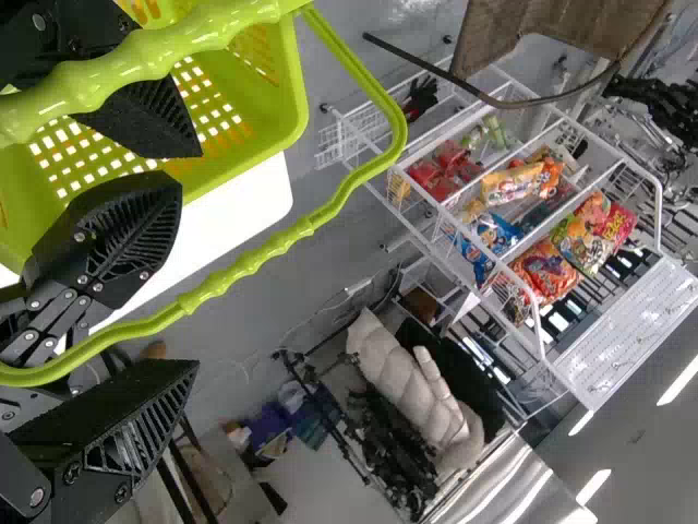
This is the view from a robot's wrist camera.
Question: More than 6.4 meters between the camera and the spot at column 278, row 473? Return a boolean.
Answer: false

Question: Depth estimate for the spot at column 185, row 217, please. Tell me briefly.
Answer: Maybe 0.69 meters.

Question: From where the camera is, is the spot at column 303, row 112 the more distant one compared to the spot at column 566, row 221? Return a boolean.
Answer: false

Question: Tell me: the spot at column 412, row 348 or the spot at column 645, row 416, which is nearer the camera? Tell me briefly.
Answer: The spot at column 412, row 348 is nearer.

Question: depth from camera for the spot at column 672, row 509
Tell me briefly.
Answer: Looks like 3.39 meters.

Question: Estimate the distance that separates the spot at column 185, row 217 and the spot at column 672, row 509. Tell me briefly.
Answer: Roughly 4.43 meters in a straight line.

